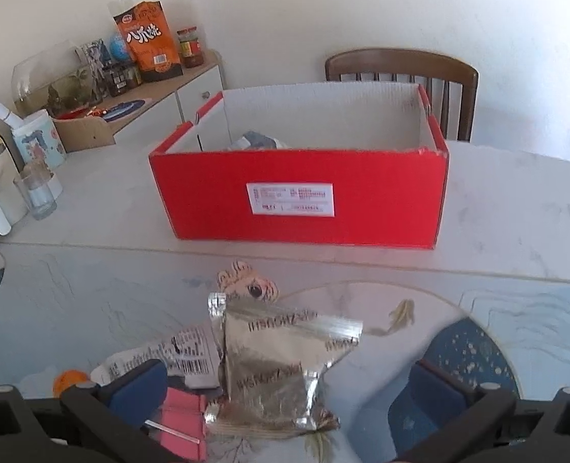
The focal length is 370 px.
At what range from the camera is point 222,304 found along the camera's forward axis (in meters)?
0.236

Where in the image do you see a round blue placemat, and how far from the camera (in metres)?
(466, 355), 0.255 metres

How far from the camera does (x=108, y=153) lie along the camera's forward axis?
69.4cm

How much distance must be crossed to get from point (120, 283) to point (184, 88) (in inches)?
30.18

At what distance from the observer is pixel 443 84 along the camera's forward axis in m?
0.977

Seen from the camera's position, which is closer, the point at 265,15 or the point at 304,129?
the point at 304,129

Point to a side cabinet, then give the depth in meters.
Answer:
[179,94], 0.963 meters

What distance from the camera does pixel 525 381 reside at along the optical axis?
0.742 feet

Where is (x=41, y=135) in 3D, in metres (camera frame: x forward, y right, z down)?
(0.654, -0.502, -0.214)

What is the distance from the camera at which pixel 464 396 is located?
8.4 centimetres

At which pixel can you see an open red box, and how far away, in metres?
[298,197], 0.346 metres

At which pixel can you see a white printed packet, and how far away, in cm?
[176, 360], 27.0 cm

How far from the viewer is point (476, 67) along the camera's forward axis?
38.40 inches

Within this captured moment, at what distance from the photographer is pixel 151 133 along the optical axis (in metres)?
0.861

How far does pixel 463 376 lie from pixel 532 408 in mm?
197

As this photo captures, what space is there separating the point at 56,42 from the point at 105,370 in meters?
1.037

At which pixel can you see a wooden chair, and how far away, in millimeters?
[400, 70], 1007 millimeters

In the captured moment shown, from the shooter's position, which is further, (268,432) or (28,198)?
(28,198)

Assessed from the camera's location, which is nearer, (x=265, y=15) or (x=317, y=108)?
(x=317, y=108)

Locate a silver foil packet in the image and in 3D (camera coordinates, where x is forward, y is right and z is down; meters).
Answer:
[283, 371], at (0.216, -0.001, 0.083)

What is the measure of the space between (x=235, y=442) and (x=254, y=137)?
36.0 cm

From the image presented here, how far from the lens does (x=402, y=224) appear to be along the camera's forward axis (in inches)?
13.41

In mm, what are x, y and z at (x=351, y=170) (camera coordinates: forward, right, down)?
(314, 56, -52)
